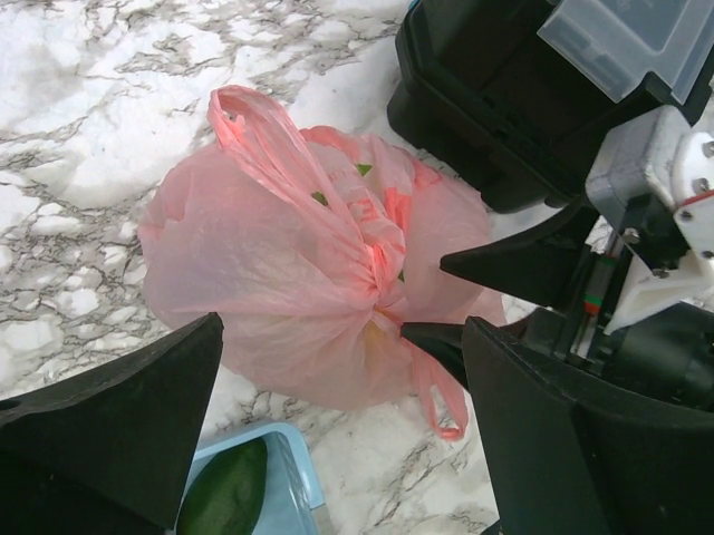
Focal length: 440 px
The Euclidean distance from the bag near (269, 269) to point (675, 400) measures 21.6 centimeters.
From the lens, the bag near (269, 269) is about 26.4 centimeters away.
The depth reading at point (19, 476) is 6.1 centimeters.
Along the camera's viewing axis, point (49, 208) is 35.7 centimeters out.
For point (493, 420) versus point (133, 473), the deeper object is point (493, 420).
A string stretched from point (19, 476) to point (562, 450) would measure 8.6 centimeters.
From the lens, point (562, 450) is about 7.7 centimeters away.
